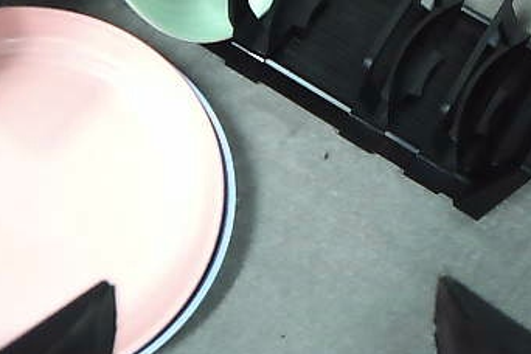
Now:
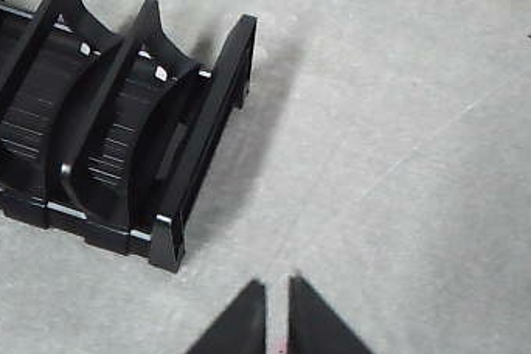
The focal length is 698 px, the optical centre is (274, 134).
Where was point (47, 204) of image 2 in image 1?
[385, 132]
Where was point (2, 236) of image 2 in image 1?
[331, 150]
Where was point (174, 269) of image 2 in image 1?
[477, 216]
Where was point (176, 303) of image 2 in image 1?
[475, 246]
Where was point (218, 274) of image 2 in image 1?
[514, 230]
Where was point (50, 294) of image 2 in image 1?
[368, 210]
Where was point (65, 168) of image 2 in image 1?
[446, 105]
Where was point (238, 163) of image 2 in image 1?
out of view
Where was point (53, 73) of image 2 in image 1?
[389, 18]
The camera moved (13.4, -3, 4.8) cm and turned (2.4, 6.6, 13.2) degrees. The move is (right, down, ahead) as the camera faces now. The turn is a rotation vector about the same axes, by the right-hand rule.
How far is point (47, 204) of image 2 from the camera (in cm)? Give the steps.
Match in image 1: (385, 132)
Lens distortion: small
Without the rotation = (385, 132) rotated by (-2.4, -6.6, -13.2) degrees = (304, 145)
Parallax in x = 304 - 47 = 257 px
Pixels from centre = 304 - 274 = 30 px
Depth = (focal length * move right - pixels from centre * move ahead) / parallax = (698 * 13.4 - 30 * 4.8) / 257 = (9353.2 - 144) / 257 = 9209.2 / 257 = 35.8 cm
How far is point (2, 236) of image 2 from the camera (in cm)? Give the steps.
Match in image 1: (331, 150)
Lens distortion: small
Without the rotation = (331, 150) rotated by (-2.4, -6.6, -13.2) degrees = (257, 175)
Parallax in x = 257 - 2 = 255 px
Pixels from centre = 257 - 274 = -17 px
Depth = (focal length * move right - pixels from centre * move ahead) / parallax = (698 * 13.4 - (-17) * 4.8) / 255 = (9353.2 - (-81.6)) / 255 = 9434.8 / 255 = 37.0 cm
